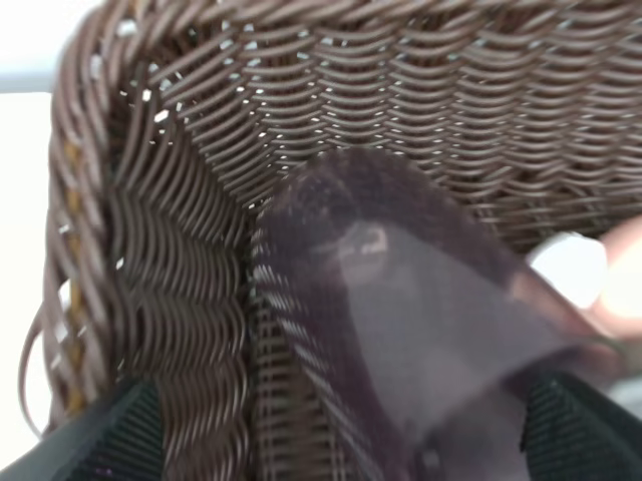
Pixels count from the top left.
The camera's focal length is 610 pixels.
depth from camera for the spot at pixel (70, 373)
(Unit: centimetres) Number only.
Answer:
13.9
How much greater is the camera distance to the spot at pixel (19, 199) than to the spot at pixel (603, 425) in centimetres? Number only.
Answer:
14.9
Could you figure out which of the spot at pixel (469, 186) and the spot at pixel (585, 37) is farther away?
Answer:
spot at pixel (469, 186)
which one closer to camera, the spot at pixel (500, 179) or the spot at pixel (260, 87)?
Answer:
spot at pixel (260, 87)
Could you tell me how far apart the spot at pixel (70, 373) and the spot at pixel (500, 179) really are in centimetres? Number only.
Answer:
16.2
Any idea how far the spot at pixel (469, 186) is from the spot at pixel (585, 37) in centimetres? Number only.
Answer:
7.1
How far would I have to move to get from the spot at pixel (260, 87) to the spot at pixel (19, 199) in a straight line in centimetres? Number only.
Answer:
12.3
